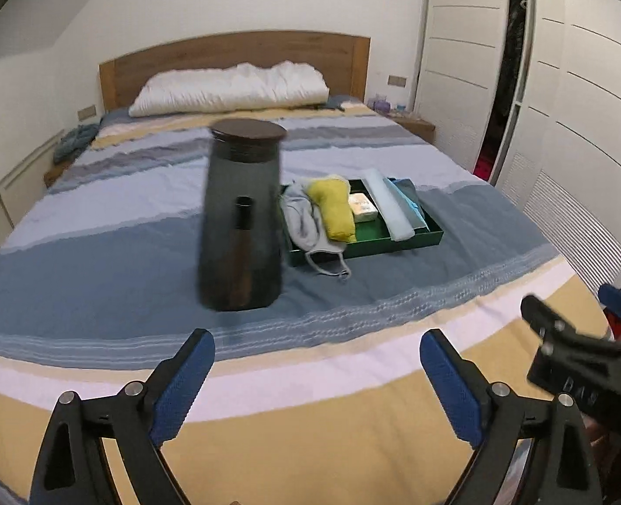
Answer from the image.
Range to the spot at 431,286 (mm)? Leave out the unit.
423
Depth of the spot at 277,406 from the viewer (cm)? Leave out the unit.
27.2
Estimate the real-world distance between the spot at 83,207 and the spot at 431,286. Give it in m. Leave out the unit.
0.849
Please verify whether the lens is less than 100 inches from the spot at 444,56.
Yes
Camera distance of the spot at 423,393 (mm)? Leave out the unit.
289
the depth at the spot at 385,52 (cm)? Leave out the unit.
146.3
